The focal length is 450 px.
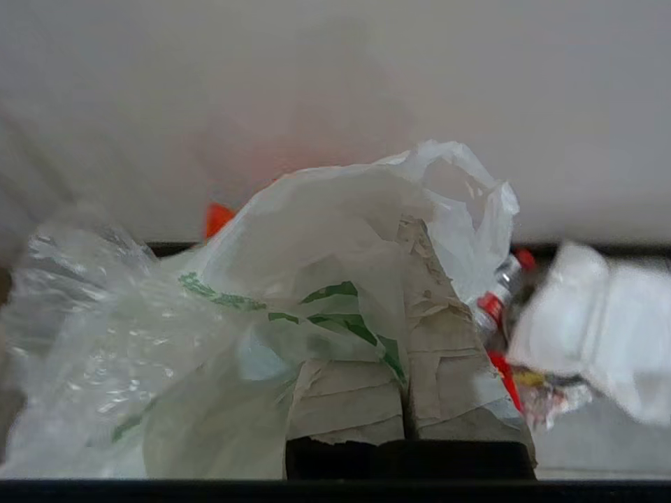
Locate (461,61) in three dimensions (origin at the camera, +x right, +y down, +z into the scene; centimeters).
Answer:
(12.6, -18.9, 44.8)

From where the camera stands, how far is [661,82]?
0.459m

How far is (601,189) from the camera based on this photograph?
64.0 cm

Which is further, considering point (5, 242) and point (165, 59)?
point (5, 242)

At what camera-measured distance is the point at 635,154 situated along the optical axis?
565 millimetres

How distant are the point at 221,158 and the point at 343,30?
0.260m

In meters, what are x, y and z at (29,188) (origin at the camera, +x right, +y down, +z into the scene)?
(-0.468, -0.096, 0.696)

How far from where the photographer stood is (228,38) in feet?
1.431

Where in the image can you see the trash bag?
[285,279]

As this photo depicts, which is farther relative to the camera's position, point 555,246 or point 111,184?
point 555,246

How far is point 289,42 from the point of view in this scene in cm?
43.8

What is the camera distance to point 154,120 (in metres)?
0.544

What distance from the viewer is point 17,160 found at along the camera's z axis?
2.069 ft

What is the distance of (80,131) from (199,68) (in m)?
0.209

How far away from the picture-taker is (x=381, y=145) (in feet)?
1.872

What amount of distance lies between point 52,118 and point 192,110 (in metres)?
0.177

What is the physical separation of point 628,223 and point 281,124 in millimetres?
582

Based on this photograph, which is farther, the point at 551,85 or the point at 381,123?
the point at 381,123
